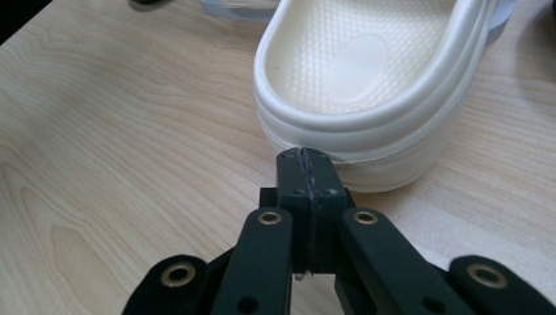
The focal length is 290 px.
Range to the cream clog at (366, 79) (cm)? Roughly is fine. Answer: 11 cm.
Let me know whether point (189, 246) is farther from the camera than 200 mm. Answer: No.
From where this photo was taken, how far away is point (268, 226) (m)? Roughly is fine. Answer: 0.07 m.
